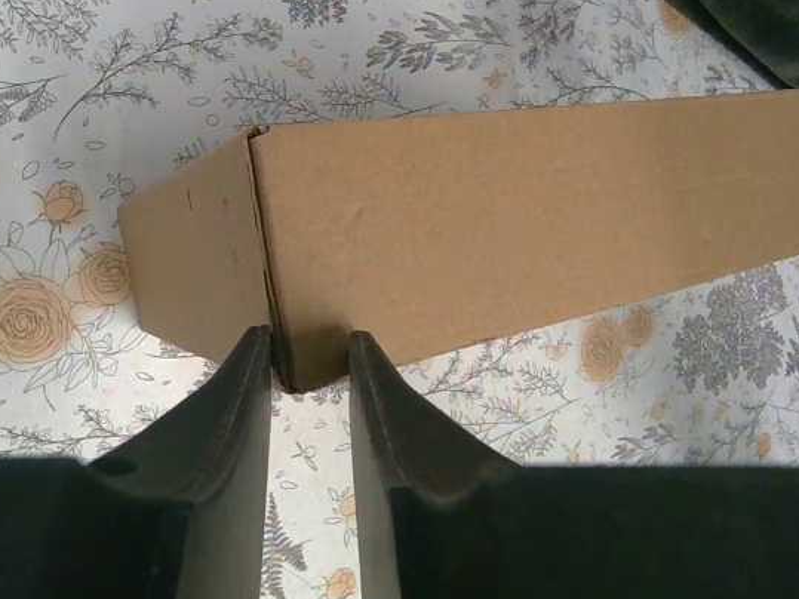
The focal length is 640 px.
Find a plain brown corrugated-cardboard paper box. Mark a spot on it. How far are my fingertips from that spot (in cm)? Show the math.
Where the fingertips would meet: pixel (313, 342), depth ≈ 14.9 cm
Plain brown corrugated-cardboard paper box: pixel (448, 232), depth ≈ 16.1 cm
Ahead = object depth - fingertip depth = 16.1 - 14.9 = 1.2 cm
Right of the fingertips ≈ 3.4 cm
Down from the fingertips ≈ -2.6 cm
Total distance = √(ahead² + right² + down²) = √(1.2² + 3.4² + (-2.6)²) = 4.4 cm
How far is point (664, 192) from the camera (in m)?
0.196
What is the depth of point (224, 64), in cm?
32.5
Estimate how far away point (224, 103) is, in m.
0.325
